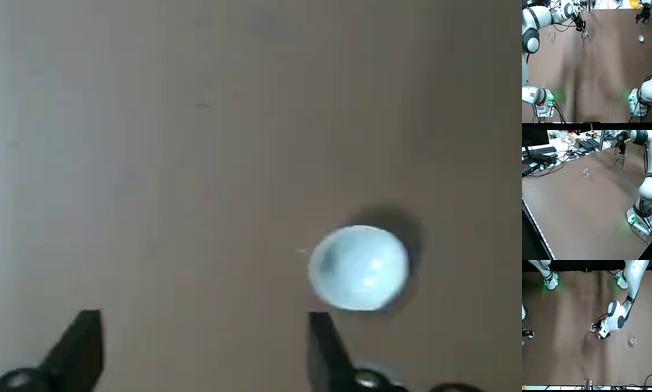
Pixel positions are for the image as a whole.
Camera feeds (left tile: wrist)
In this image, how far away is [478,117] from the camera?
31.2cm

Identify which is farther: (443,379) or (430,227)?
(443,379)

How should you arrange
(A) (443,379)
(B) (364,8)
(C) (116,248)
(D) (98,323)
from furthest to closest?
(A) (443,379) → (C) (116,248) → (B) (364,8) → (D) (98,323)

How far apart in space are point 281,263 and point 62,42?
0.219 metres

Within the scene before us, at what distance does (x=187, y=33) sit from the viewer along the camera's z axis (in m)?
0.288

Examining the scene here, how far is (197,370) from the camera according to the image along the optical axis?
370mm

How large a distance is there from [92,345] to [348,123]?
0.228m

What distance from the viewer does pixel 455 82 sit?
0.304 m

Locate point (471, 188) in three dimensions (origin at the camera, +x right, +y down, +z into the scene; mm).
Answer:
(148, -6, 327)

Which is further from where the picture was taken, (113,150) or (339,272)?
(339,272)

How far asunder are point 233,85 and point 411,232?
6.56 inches

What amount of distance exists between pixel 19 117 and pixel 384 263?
0.276 meters

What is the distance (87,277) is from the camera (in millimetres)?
342

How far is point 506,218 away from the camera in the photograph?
1.101 ft

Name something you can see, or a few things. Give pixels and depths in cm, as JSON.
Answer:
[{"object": "crucible", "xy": [357, 268], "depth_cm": 33.6}]

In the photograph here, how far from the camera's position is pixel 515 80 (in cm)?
30.4

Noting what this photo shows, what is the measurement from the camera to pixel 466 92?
306 millimetres

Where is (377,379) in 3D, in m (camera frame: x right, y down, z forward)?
(0.026, 0.041, 0.105)
